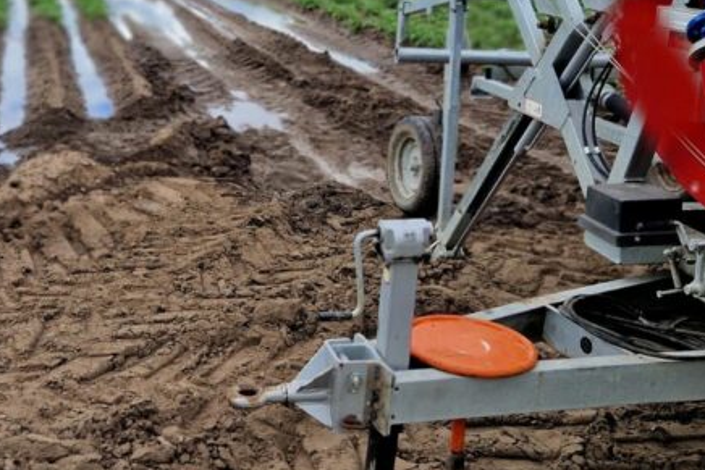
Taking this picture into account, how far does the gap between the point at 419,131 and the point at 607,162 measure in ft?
6.01

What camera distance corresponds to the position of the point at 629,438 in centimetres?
421

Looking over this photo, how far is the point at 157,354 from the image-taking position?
4.58 meters

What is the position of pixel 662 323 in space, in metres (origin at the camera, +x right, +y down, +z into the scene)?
(1.05, 0.30, 3.85)

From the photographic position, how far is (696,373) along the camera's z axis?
3.24m

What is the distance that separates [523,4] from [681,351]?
1.89m

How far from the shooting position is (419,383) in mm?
2980

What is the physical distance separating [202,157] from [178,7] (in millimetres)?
10477

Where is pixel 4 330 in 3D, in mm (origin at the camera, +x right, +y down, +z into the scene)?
(-1595, 442, 4692)

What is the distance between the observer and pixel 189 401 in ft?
13.6

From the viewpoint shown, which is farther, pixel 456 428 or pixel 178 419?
pixel 178 419

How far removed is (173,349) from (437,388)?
191 cm

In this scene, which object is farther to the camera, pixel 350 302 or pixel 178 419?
pixel 350 302

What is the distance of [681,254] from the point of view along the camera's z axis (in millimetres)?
3537

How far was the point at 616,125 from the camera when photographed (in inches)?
186

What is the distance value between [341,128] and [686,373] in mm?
6652

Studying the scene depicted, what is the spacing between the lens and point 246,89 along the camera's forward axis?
37.5 ft

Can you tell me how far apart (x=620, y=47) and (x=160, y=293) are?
2458 mm

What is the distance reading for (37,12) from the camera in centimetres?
1589

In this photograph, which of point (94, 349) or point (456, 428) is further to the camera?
point (94, 349)

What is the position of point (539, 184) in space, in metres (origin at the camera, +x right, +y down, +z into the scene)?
(1.33, -0.38, 7.92)

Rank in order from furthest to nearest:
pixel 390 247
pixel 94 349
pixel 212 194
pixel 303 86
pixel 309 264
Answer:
pixel 303 86, pixel 212 194, pixel 309 264, pixel 94 349, pixel 390 247

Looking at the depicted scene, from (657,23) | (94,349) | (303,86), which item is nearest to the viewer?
(657,23)
